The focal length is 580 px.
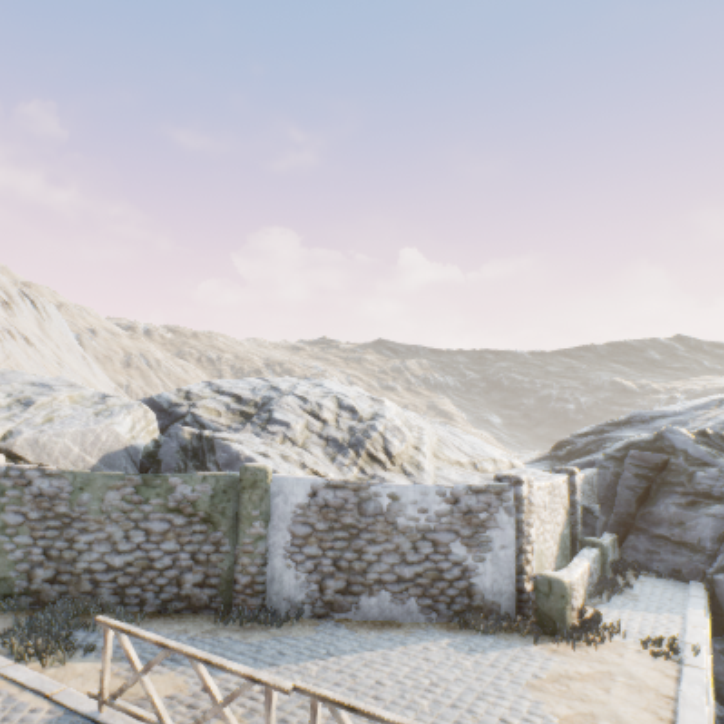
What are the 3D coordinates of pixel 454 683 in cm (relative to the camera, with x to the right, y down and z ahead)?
(145, 532, 999)

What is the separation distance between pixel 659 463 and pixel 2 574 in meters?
20.4

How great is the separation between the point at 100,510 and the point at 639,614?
12952 millimetres

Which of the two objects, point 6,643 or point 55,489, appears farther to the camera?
point 55,489

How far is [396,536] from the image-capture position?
13.2m

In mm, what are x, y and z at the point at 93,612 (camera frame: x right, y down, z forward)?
(-5812, 5395, 12016)

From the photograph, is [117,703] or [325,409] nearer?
[117,703]

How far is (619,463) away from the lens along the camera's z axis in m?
23.8

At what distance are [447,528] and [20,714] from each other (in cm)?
879

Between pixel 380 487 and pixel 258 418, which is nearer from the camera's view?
pixel 380 487

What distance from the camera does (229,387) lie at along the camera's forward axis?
2502 cm

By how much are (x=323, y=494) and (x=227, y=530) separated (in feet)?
7.51

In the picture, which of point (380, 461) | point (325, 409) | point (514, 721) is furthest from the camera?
point (325, 409)

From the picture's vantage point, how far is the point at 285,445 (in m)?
18.7

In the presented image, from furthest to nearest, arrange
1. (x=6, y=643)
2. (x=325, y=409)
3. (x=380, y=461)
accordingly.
1. (x=325, y=409)
2. (x=380, y=461)
3. (x=6, y=643)

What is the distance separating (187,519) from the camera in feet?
41.7

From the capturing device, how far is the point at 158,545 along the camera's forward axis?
12.6m

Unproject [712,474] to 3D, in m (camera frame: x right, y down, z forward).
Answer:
(10.94, 3.57, 19.96)

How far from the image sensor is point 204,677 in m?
7.06

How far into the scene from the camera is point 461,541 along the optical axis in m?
13.4

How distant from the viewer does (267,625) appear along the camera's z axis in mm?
12052

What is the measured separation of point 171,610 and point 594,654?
860 cm

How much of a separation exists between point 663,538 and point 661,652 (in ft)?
30.7
